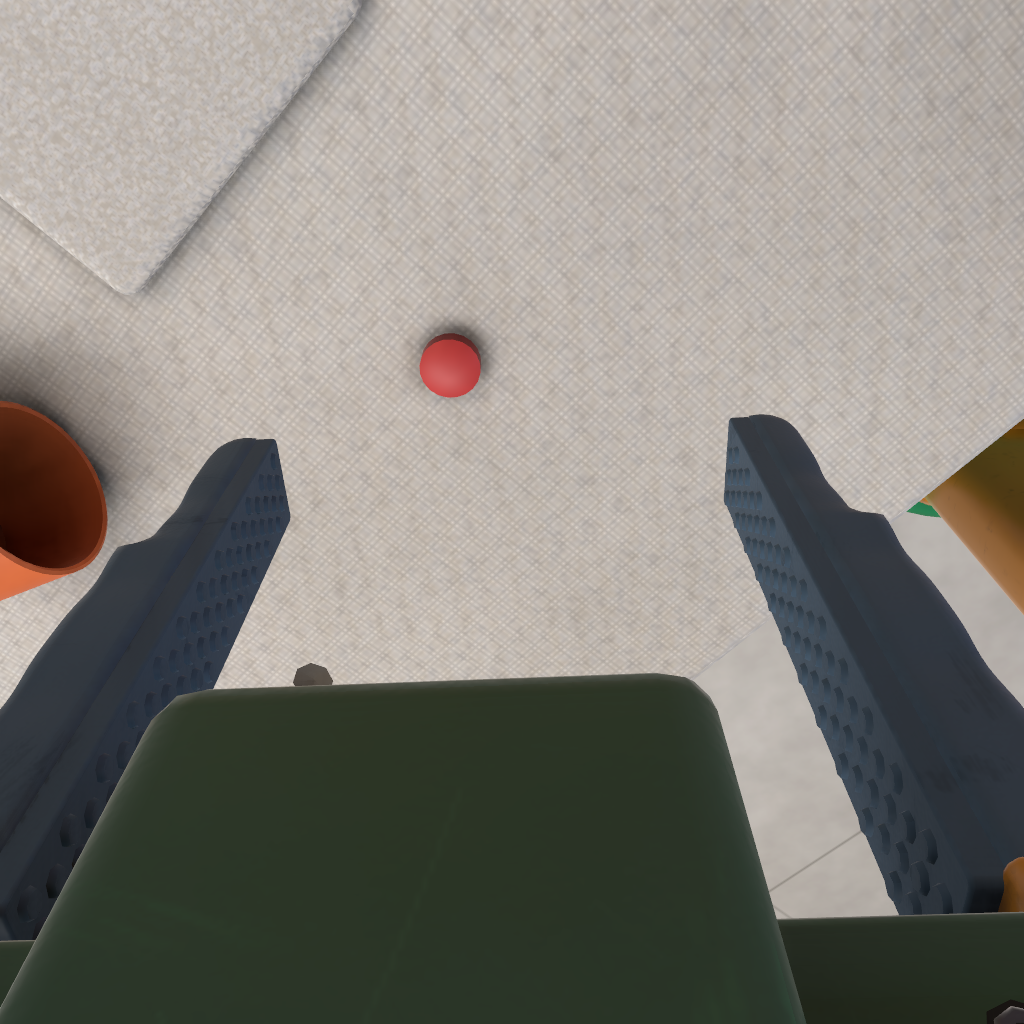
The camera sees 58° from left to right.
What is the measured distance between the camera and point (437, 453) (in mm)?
386

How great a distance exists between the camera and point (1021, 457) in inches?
33.51

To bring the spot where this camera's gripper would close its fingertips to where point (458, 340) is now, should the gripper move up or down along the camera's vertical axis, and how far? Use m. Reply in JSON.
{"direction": "up", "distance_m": 0.058}

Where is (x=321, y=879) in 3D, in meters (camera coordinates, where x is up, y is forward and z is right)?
(-0.016, 0.039, -0.008)

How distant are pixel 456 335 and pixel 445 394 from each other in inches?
0.92

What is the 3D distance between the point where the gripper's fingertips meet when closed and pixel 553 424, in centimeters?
21.4

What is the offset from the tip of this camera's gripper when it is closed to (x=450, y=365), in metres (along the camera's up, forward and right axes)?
(0.049, 0.186, -0.022)

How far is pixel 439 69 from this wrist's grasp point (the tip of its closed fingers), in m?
0.208

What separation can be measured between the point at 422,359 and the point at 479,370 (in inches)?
0.89

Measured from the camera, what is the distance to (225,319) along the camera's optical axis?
1.178ft

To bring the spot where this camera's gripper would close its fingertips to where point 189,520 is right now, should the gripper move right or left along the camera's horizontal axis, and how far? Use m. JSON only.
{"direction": "left", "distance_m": 0.047}

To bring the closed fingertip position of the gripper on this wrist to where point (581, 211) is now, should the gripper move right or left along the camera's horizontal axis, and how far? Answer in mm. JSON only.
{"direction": "right", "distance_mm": 27}

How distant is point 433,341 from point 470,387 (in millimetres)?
23

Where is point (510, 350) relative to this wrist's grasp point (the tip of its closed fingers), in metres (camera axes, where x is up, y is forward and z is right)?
(0.056, 0.196, 0.001)

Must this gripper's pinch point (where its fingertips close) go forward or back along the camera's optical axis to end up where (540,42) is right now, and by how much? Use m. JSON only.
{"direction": "forward", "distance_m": 0.144}

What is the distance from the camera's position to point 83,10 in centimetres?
29.7

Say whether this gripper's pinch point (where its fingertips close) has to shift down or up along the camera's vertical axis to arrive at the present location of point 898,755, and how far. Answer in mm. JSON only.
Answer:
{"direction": "down", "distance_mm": 32}

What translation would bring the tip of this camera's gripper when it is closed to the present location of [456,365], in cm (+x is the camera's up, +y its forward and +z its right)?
(4.9, 18.7, -2.0)

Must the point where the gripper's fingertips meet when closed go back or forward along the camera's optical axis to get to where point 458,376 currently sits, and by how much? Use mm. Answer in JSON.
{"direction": "forward", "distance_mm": 189}

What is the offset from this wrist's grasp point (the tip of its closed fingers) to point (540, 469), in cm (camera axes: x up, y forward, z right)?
(1.0, 22.1, 1.4)
